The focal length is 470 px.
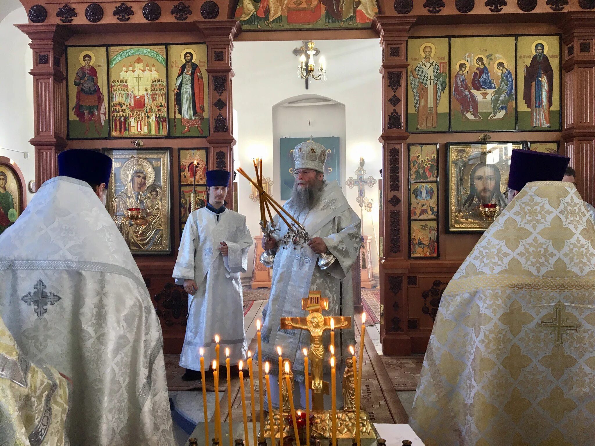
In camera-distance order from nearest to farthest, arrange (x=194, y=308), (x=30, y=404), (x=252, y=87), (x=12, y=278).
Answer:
(x=30, y=404)
(x=12, y=278)
(x=194, y=308)
(x=252, y=87)

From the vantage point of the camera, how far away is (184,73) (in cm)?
621

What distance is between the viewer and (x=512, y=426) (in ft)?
7.73

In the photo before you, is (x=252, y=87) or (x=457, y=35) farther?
(x=252, y=87)

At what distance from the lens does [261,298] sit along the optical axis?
10.8 meters

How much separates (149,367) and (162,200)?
4181 millimetres

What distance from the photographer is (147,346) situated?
2.35m

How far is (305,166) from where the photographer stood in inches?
161

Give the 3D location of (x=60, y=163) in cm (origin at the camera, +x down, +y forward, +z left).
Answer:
(-31, 244, 124)

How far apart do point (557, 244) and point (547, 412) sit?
836mm

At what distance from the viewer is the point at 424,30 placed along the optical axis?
6102 mm

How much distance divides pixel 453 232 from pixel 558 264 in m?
3.92

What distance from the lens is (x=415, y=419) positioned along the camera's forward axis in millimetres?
2555

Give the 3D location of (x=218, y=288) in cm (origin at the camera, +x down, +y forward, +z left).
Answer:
(74, 530, 89)

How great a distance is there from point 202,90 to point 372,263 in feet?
27.0

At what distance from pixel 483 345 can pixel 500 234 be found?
564 millimetres

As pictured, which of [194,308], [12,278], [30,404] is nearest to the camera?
[30,404]

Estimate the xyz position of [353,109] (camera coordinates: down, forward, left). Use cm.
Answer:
(-328, 1348, -160)

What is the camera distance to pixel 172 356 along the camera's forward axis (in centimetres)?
609

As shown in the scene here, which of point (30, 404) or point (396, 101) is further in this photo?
point (396, 101)

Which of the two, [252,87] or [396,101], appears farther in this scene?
[252,87]

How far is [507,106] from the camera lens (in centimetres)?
607

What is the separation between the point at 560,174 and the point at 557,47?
4558mm
